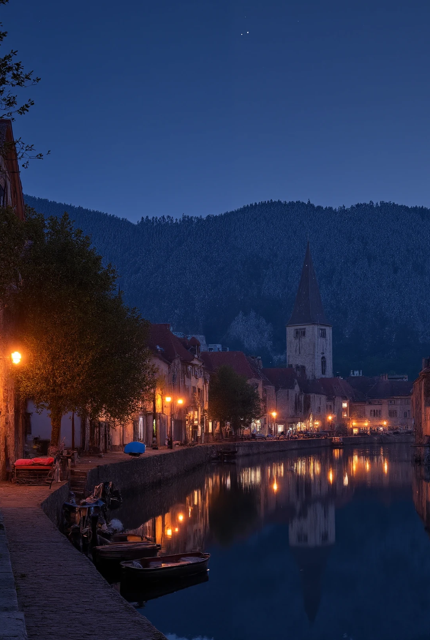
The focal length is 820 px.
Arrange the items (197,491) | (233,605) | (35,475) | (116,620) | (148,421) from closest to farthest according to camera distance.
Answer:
(116,620), (233,605), (35,475), (197,491), (148,421)

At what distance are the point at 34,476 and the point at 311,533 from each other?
1235cm

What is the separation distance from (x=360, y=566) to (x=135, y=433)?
1695 inches

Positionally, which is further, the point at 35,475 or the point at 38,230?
the point at 38,230

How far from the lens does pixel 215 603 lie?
2033 cm

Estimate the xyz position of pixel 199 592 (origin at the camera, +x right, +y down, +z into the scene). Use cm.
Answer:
(-41, 715, 2140)

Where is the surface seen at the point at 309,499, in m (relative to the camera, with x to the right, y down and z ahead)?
(5.62, 10.66, 48.20)

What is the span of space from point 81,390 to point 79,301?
13.6 feet

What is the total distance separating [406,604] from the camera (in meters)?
21.6

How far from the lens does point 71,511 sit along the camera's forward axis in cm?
2707

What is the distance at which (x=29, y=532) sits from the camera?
18.6 metres

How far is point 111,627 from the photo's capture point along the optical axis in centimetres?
1104

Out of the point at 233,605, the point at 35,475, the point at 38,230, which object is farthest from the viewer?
the point at 38,230

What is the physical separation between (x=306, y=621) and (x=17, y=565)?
8025 mm

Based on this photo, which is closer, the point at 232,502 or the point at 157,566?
the point at 157,566

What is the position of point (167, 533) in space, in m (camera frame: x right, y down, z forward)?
(-1.80, 8.05, 30.73)

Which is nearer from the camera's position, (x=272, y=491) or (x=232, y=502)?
(x=232, y=502)

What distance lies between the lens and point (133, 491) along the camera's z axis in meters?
43.0

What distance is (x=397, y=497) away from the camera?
1928 inches

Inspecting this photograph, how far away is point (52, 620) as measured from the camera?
11077mm

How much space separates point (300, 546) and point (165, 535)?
5.42 m

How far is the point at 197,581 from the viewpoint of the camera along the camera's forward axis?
22366 mm

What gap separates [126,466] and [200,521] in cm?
894
